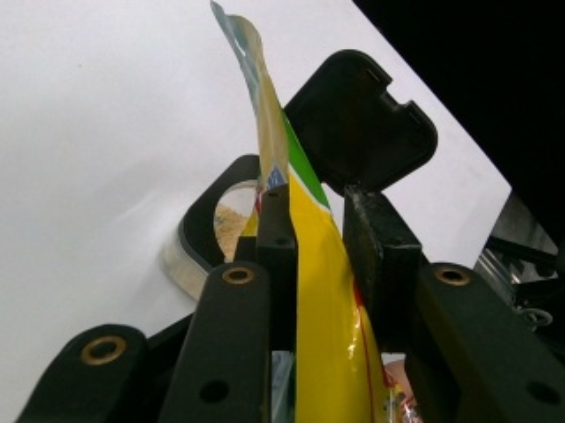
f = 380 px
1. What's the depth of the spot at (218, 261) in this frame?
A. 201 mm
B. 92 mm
A.
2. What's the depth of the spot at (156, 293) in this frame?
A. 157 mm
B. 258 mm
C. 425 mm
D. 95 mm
B.
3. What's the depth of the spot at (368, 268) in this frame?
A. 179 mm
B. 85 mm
B.
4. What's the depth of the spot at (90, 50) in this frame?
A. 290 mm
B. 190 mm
A.
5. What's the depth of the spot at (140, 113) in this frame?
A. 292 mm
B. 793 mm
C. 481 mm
A.
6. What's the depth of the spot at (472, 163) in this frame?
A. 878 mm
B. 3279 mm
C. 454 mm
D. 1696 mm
C.
